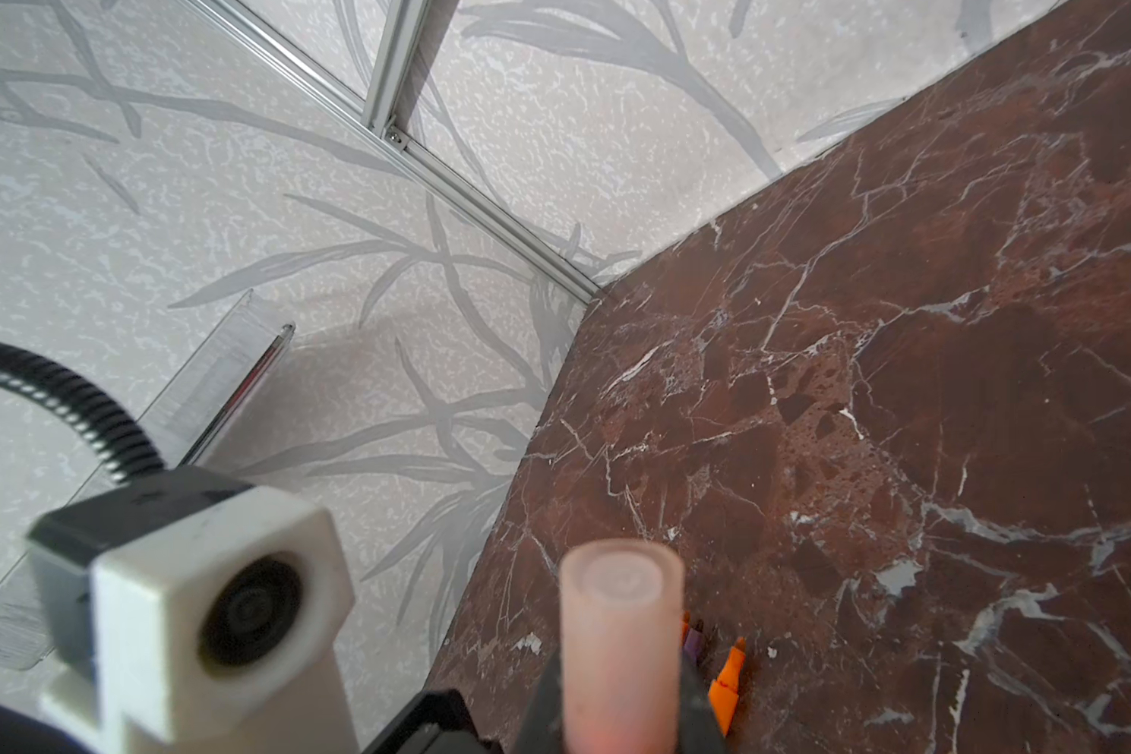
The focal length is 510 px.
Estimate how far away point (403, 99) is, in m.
0.690
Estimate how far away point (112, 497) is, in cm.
9.8
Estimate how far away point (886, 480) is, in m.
0.274
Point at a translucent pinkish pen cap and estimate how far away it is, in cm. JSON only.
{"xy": [633, 693], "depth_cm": 6.1}
